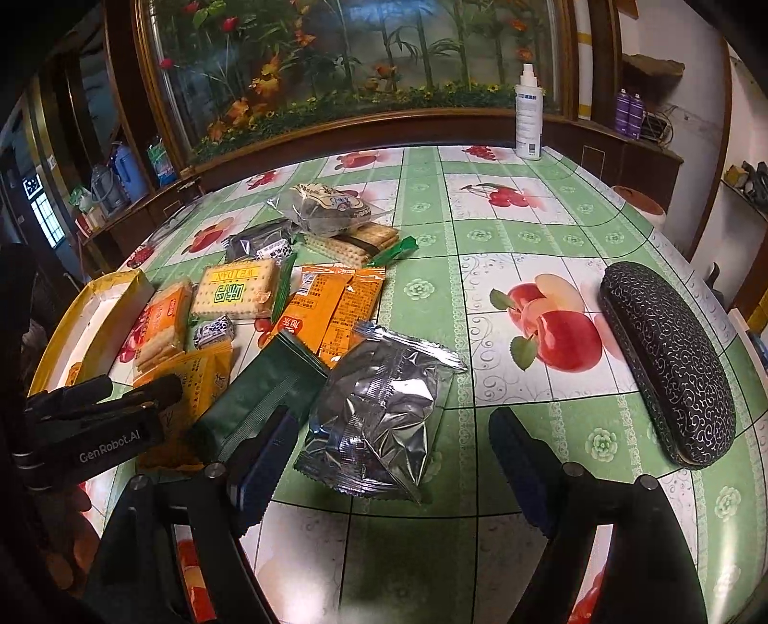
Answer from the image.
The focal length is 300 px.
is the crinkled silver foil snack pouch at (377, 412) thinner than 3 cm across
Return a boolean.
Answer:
False
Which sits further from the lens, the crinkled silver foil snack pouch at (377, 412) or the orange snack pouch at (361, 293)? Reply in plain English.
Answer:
It's the orange snack pouch.
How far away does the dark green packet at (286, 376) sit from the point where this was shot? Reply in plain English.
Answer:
It's roughly 16.3 cm from the lens.
